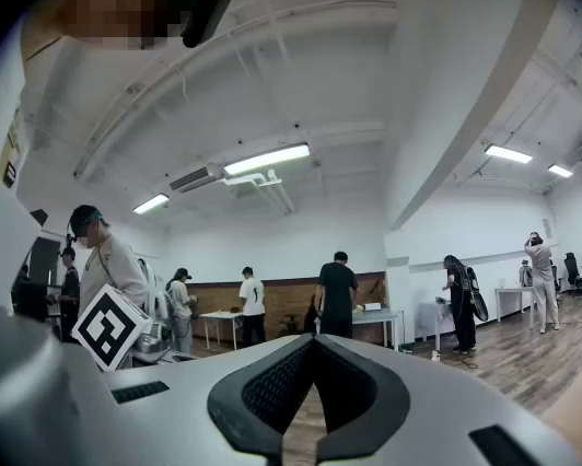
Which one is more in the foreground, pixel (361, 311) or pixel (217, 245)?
Pixel (361, 311)
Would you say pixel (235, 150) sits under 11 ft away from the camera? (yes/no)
Yes
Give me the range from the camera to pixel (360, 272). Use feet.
8.4 ft
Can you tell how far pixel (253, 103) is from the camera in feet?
5.6 ft
